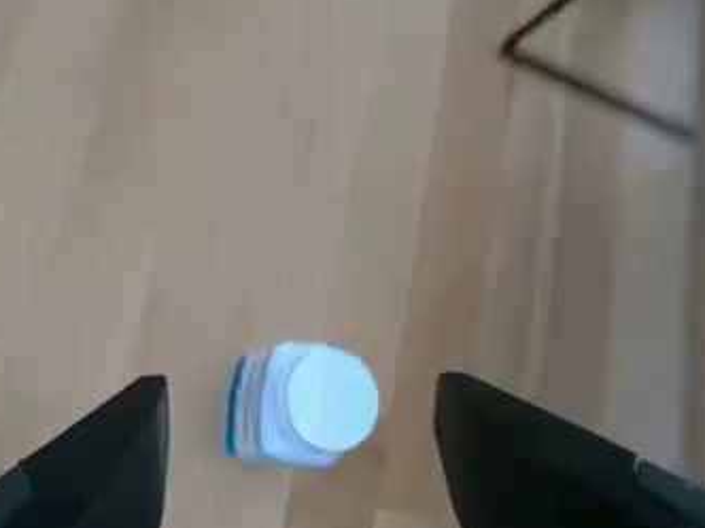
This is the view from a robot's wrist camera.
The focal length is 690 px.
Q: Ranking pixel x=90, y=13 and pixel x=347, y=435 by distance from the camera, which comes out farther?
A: Pixel x=90, y=13.
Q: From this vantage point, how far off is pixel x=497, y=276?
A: Around 42.1 cm.
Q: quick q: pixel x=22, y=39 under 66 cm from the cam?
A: yes
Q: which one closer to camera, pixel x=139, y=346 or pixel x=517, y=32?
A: pixel x=139, y=346
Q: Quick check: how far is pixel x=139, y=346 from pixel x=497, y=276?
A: approx 21.6 cm
